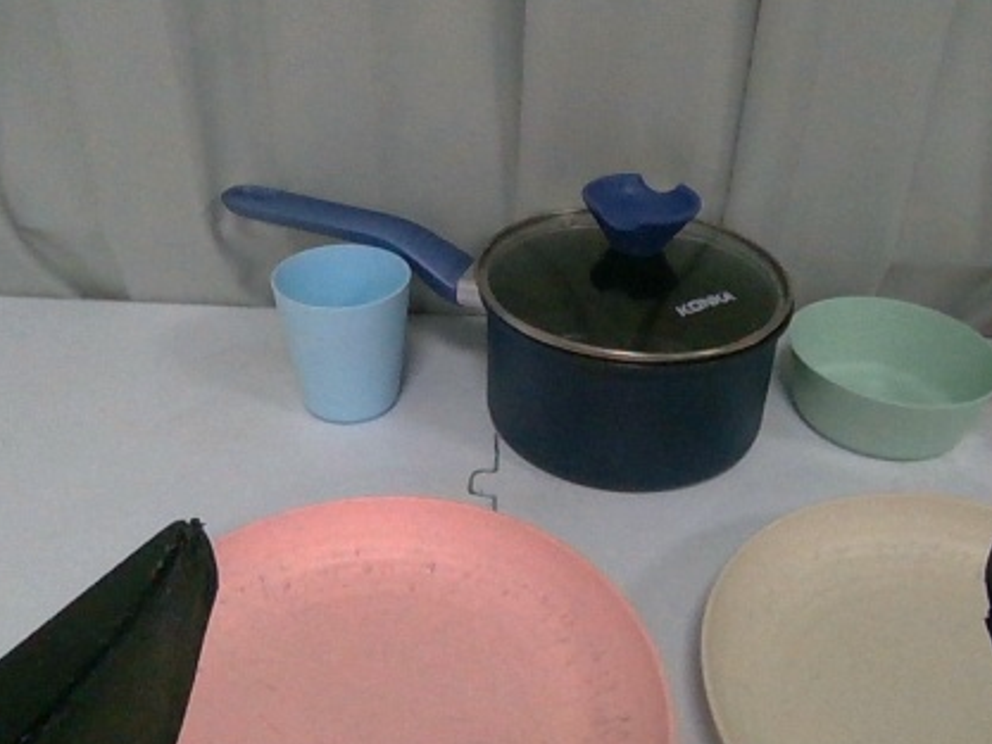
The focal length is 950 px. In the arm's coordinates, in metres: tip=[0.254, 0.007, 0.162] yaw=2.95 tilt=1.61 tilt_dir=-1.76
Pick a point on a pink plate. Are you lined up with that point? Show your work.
Pink plate: pixel (412, 700)
Going straight down, the gripper lands: below the picture
Gap right in the picture ≈ -0.032 m
Gap up in the picture ≈ 0.191 m
Picture right, in the arm's axes = (cos(yaw), sin(yaw)) = (cos(2.95), sin(2.95)) = (-0.982, 0.190)
Picture up, in the arm's axes = (-sin(yaw), cos(yaw)) = (-0.190, -0.982)
Move = gap right × picture right + gap up × picture up = -0.032 × (-0.982, 0.190) + 0.191 × (-0.190, -0.982) = (-0.005, -0.194) m
New position = tip + move = (0.254, 0.007) + (-0.005, -0.194) = (0.249, -0.187) m
Length of the move = √((-0.005)² + (-0.194)²) = 0.194 m
Lined up (within 0.02 m)? 0.194 ≥ 0.02, so no
